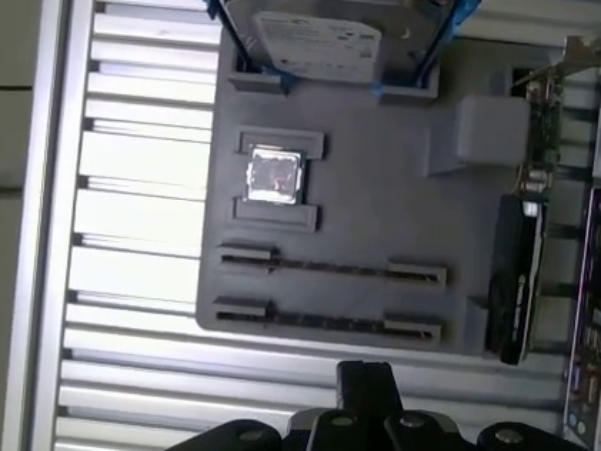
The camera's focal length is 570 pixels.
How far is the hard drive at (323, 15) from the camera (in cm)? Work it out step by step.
Real size: about 11.1 cm
Opposite edges: (207, 3), (454, 30)
Apparent size = sqrt((454 - 207)^2 + (30 - 3)^2) = 248 px
Depth = focal length * real size / apparent size = 570 * 11.1 / 248 = 25.5 cm
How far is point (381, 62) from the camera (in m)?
0.309
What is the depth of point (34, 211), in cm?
37.9
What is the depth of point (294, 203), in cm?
36.0
